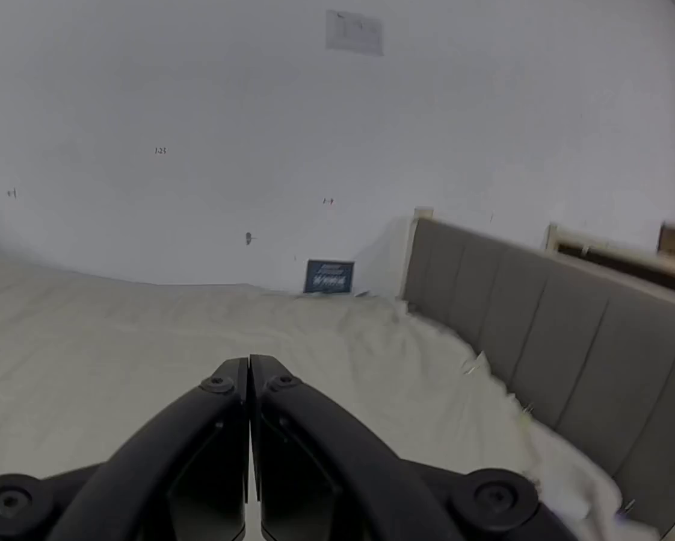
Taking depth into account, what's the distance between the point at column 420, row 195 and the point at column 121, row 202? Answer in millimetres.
1122 millimeters
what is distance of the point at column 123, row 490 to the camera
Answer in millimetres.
46 millimeters
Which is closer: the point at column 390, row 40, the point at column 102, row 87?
the point at column 102, row 87
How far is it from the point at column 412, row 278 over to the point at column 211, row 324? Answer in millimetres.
686 millimeters
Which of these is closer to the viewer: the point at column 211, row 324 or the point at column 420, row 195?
the point at column 211, row 324
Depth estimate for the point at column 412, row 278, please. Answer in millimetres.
1190 millimeters
